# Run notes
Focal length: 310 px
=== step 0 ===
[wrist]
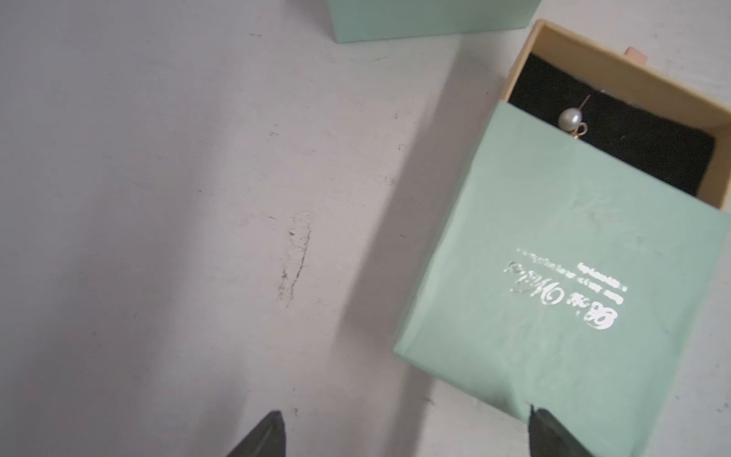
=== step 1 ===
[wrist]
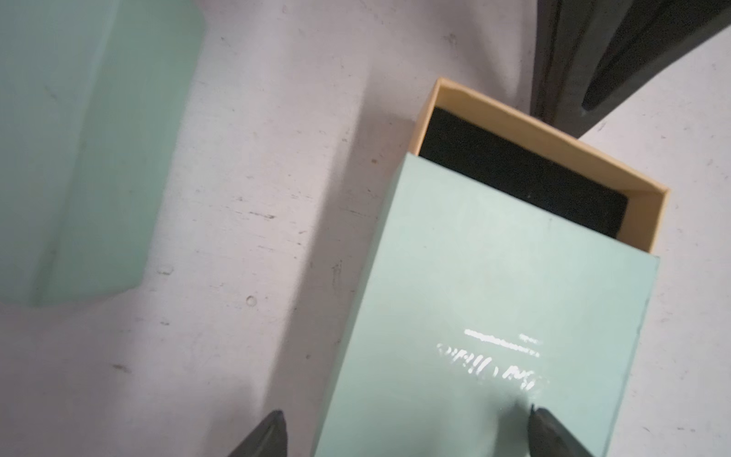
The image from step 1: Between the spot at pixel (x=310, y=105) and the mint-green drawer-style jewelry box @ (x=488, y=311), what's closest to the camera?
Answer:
It looks like the mint-green drawer-style jewelry box @ (x=488, y=311) is nearer.
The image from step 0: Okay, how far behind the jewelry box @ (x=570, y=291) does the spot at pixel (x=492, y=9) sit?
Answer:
1.1 inches, approximately.
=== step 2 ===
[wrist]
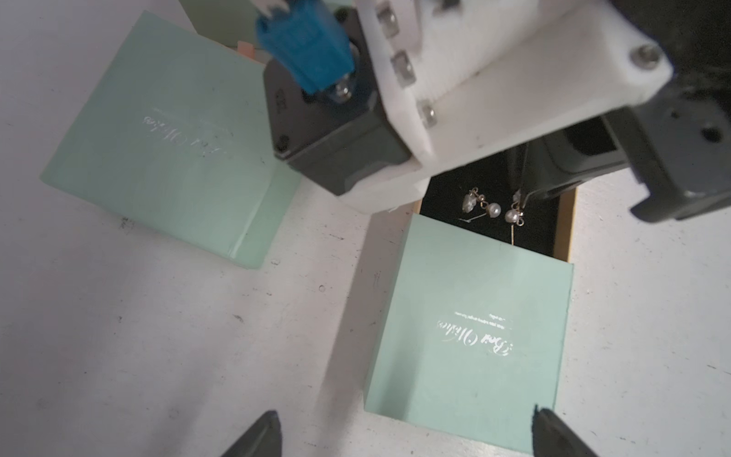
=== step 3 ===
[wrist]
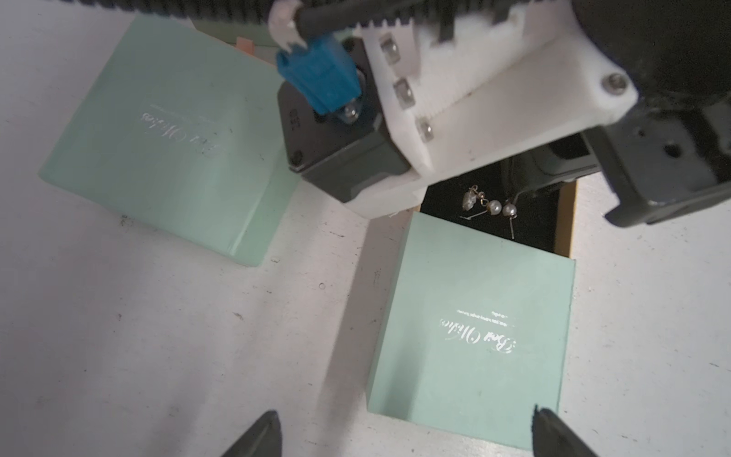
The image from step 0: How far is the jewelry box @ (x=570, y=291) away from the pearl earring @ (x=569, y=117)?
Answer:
Close to 3.0 inches.
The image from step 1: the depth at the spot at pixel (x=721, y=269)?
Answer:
5.5 inches.
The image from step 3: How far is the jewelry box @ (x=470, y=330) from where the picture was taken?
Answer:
The camera is 5.8 inches from the jewelry box @ (x=470, y=330).
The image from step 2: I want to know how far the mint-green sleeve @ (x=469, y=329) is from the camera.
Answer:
Maybe 5.9 inches.
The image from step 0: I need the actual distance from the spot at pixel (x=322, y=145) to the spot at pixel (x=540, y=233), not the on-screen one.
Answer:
approx 3.9 inches
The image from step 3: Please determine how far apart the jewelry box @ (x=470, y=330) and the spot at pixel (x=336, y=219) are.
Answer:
Just about 3.6 inches.
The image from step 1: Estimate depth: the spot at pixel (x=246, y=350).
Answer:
Estimated at 4.4 inches.
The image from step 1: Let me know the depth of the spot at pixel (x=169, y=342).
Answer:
Roughly 4.3 inches.
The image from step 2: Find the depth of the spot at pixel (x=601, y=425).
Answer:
Approximately 7.1 inches.
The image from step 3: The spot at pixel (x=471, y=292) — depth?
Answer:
About 5.9 inches from the camera.
